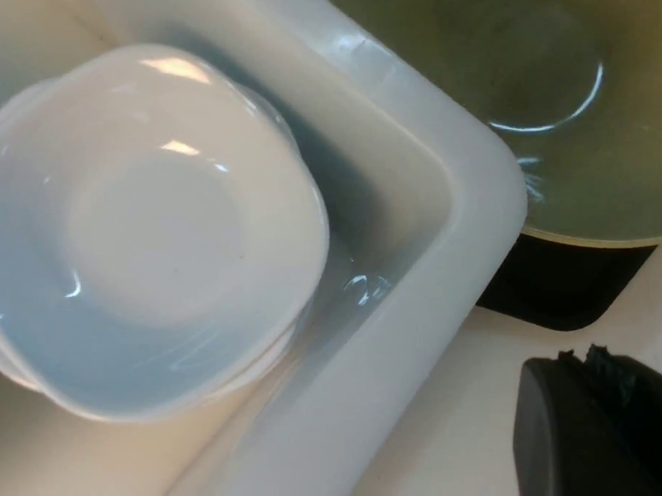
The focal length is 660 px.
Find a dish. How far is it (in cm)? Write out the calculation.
Location: (135, 248)
Endpoints: (20, 108), (250, 364)
Size in the image = √((250 - 20)² + (364 - 108)²) = 344 px
Real size ≈ 12.7 cm
Depth = focal length · real size / size in the image = 660 · 12.7 / 344 = 24.4 cm
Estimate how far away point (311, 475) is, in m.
0.183
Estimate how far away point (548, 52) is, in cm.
36.6
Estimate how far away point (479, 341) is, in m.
0.345
